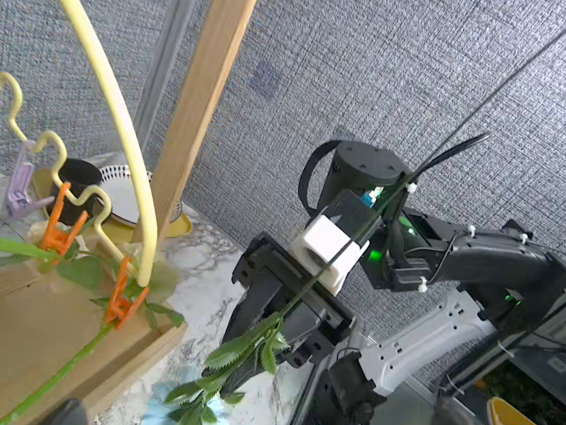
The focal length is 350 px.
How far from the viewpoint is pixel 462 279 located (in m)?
0.465

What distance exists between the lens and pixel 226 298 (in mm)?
726

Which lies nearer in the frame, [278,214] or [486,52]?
[486,52]

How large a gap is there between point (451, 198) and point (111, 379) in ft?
2.294

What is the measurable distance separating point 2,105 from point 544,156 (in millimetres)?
1008

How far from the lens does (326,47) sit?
29.93 inches

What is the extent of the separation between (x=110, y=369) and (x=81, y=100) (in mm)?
567

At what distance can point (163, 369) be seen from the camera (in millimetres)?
537

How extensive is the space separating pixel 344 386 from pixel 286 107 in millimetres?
558

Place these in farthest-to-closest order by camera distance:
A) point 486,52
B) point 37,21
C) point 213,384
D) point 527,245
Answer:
1. point 486,52
2. point 37,21
3. point 527,245
4. point 213,384

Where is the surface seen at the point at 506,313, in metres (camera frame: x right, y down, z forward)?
(0.329, 0.140, 0.552)

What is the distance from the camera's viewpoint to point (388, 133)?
768mm

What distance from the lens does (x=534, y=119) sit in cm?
68.3

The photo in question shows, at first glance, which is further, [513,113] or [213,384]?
[513,113]

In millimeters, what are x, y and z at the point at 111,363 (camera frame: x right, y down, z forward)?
(-256, 210, 495)

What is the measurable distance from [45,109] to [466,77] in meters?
0.840

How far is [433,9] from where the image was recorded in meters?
0.684

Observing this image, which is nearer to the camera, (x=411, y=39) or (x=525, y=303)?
(x=525, y=303)

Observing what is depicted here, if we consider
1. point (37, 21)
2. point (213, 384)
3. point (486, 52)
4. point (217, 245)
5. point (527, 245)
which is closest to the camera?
point (213, 384)

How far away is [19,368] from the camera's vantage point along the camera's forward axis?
0.424 meters

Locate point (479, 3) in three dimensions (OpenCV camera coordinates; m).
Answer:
(0.345, -0.349, 0.661)

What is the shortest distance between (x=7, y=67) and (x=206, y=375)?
0.655 m

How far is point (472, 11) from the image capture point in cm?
66.7
